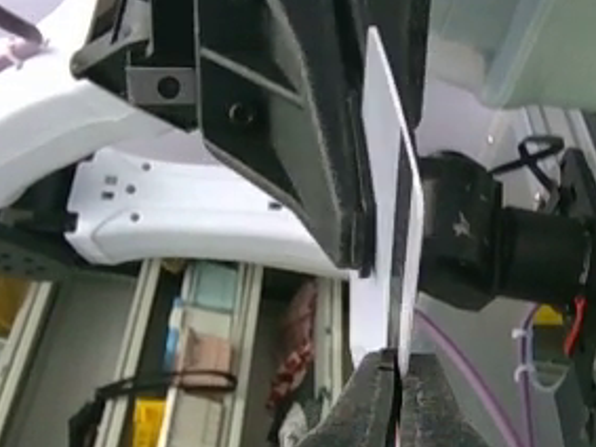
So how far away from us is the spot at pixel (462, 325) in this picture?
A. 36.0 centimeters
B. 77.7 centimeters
B.
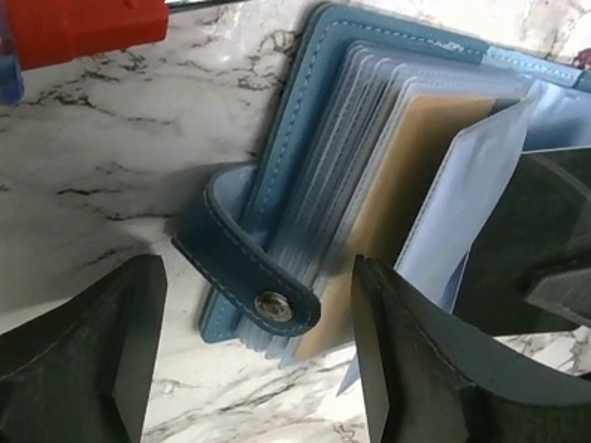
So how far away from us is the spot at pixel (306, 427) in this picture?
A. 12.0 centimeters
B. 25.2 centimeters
B.
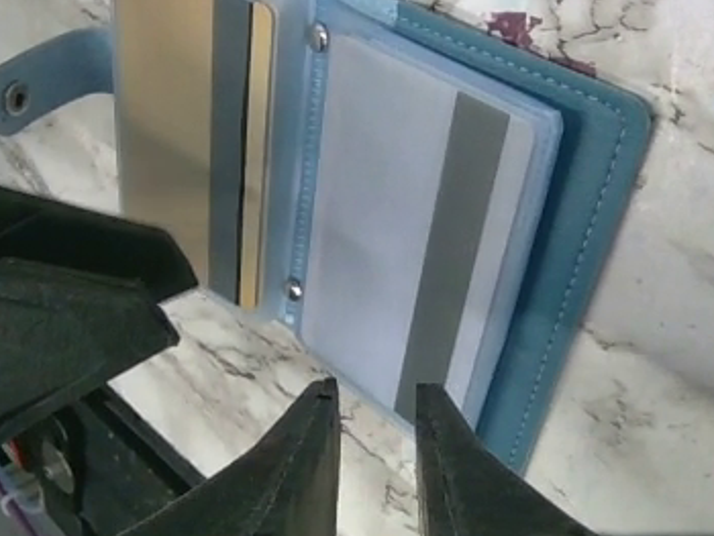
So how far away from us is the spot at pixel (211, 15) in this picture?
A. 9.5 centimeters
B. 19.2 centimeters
B.
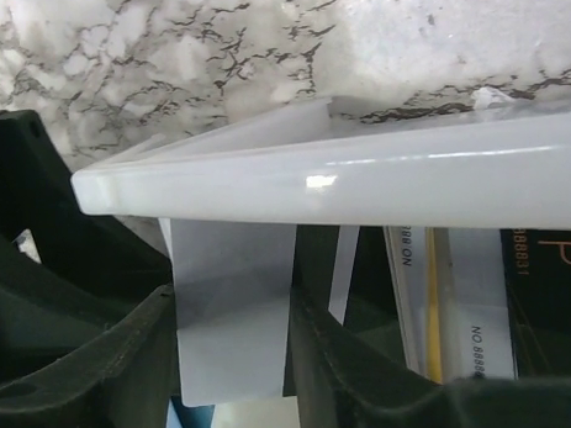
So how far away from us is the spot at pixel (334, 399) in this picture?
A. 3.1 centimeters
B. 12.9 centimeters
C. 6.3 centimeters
C.
